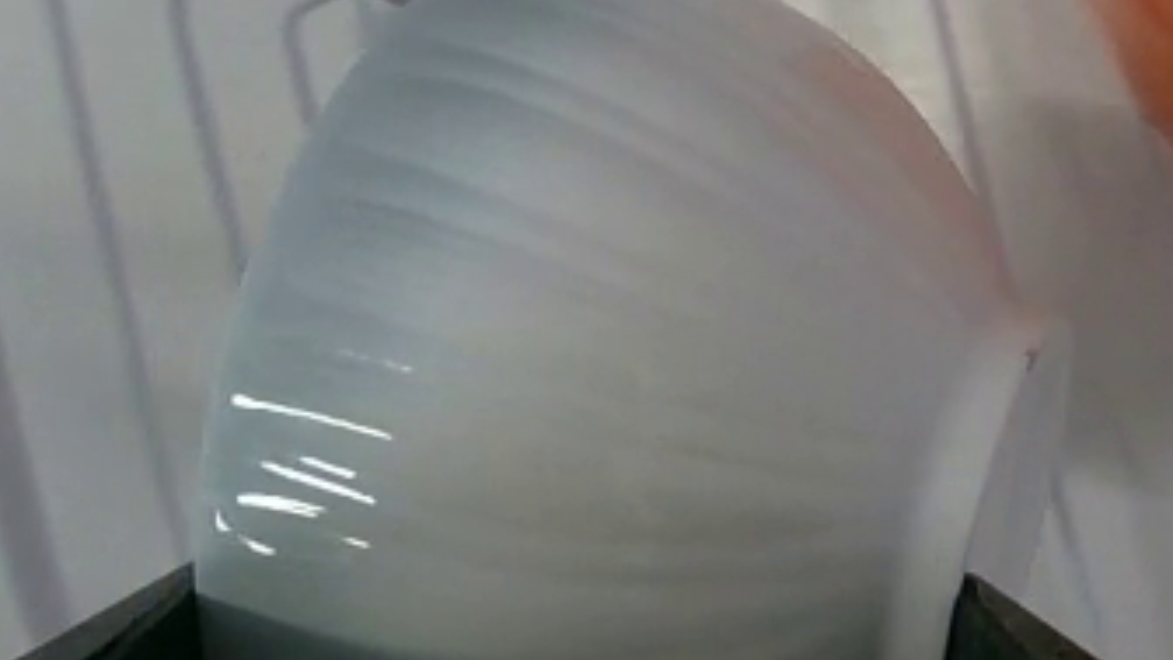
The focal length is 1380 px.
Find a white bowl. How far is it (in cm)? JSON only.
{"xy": [602, 511], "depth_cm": 12.1}
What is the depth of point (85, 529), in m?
0.38
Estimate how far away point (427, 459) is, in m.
0.12
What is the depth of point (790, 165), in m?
0.13
